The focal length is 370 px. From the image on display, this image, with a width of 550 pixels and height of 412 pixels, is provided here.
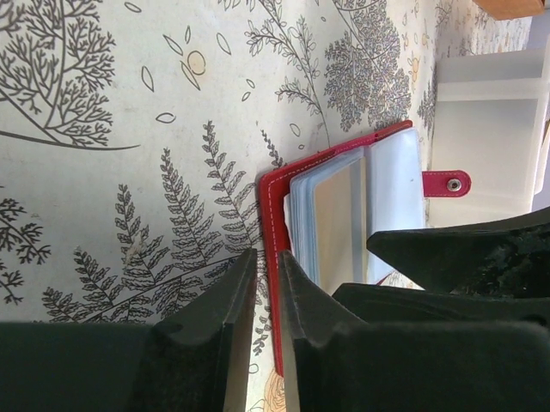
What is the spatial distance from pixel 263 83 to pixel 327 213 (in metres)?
0.066

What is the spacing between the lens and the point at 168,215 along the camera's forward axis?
118mm

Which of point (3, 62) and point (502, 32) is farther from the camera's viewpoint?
point (502, 32)

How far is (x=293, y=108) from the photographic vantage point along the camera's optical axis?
6.36 inches

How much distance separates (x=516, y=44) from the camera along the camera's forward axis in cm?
59.8

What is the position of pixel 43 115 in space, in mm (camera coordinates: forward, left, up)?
(86, 55, 21)

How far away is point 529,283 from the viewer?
18.6 cm

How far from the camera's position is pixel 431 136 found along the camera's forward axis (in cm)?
32.0

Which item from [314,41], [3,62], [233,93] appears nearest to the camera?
[3,62]

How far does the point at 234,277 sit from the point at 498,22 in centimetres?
53.4

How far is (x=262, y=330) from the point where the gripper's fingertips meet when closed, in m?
0.041

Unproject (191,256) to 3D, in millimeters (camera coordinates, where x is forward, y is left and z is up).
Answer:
(128, 29, -17)

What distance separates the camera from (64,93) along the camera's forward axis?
89 millimetres

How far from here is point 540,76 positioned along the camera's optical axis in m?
0.257

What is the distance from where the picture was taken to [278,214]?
155 millimetres

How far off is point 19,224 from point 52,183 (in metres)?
0.012

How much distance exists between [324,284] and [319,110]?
0.275 ft

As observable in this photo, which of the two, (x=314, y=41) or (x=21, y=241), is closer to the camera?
(x=21, y=241)

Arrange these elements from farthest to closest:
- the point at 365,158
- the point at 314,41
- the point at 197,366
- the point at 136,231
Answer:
1. the point at 365,158
2. the point at 314,41
3. the point at 136,231
4. the point at 197,366

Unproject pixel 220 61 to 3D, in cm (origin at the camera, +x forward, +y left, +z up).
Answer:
(12.5, 1.9, 4.9)

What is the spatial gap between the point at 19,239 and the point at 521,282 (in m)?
0.214

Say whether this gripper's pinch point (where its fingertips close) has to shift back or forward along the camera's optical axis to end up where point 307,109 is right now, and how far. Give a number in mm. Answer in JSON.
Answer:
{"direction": "forward", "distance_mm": 20}

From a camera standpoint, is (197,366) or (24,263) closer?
(197,366)

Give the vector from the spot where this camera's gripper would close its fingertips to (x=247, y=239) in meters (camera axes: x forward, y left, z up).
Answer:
(0.001, 0.008, 0.007)

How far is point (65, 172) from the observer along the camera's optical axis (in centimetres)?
9.2

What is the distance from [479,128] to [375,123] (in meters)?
0.120

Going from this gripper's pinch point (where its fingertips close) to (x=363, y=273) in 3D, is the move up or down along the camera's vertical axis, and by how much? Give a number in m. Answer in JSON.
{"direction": "down", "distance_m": 0.020}
